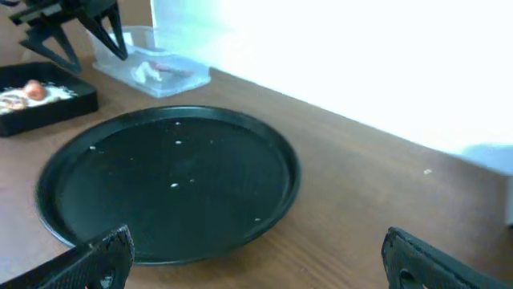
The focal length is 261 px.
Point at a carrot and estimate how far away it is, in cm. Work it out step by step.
Pixel: (34, 89)
Edge pixels: (27, 83), (42, 98)
Span in pixels = sqrt((42 - 27)**2 + (98 - 83)**2) = 21 px
Physical span ~ 4.2 cm
Depth = focal length * physical span / span in pixels = 261 * 4.2 / 21 = 52.2 cm
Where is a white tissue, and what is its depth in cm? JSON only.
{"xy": [145, 73], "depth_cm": 64.6}
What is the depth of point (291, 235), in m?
0.316
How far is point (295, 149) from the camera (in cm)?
48.6
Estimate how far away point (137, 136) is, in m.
0.472
